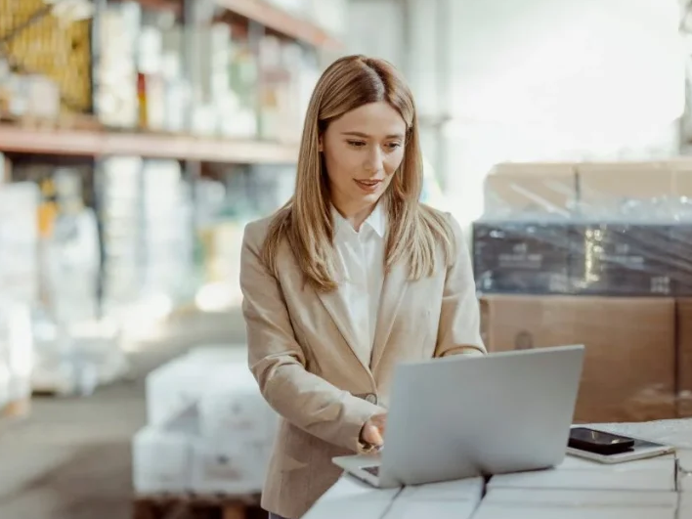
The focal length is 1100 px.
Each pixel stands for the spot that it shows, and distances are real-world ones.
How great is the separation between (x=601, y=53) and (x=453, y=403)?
49.3 feet

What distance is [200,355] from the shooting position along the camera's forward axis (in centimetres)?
528

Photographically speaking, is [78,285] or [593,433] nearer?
[593,433]

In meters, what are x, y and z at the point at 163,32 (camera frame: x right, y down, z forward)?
(-1.79, -2.22, 10.86)

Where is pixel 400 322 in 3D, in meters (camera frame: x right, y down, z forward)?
(0.11, 0.13, 2.33)

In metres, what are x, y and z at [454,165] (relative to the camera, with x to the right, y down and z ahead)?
(1.60, -1.39, 16.44)

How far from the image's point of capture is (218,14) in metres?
11.3

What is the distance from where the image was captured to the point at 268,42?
38.9 ft

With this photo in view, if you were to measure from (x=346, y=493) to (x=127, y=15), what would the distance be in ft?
25.2

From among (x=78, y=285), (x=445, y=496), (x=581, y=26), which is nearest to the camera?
(x=445, y=496)

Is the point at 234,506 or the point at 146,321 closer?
the point at 234,506

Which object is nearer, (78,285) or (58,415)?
(58,415)

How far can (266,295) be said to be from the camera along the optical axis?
7.48ft

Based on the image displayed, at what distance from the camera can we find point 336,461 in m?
1.90

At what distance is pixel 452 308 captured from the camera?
243 centimetres

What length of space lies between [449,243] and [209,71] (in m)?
8.50

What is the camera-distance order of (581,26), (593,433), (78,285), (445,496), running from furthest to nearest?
(581,26) → (78,285) → (593,433) → (445,496)

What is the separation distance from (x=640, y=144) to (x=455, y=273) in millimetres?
13666

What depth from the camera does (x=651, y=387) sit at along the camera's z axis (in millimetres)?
3416

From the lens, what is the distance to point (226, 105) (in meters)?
10.6

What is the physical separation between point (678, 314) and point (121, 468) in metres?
3.07

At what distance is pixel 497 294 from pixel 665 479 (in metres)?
1.77

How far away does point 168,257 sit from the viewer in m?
9.91
